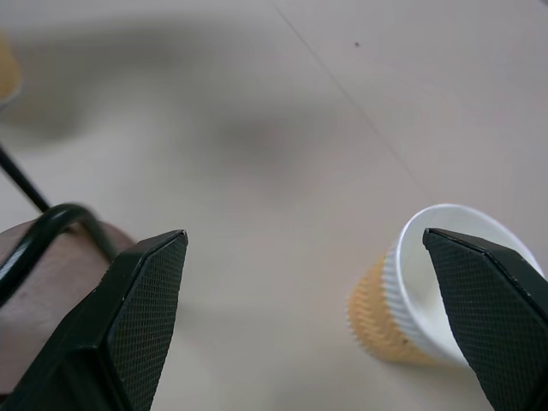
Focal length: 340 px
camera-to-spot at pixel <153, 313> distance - 74 millimetres
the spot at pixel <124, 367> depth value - 60 millimetres
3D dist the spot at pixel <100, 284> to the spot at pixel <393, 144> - 282 millimetres
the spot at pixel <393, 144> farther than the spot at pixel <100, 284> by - 233 millimetres
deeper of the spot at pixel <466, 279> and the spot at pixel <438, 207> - The spot at pixel <438, 207>
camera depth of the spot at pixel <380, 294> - 171 millimetres
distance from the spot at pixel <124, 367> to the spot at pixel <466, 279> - 77 millimetres
